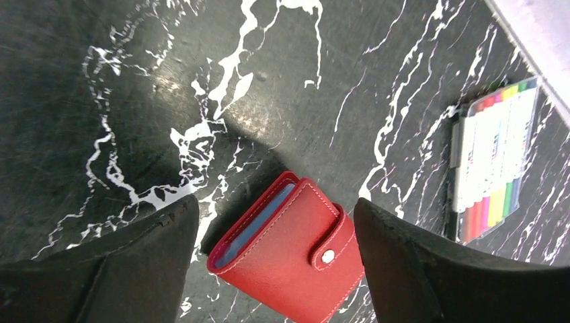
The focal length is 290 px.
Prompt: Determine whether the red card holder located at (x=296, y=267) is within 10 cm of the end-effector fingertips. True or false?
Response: true

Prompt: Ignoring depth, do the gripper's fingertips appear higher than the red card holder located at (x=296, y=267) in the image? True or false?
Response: true

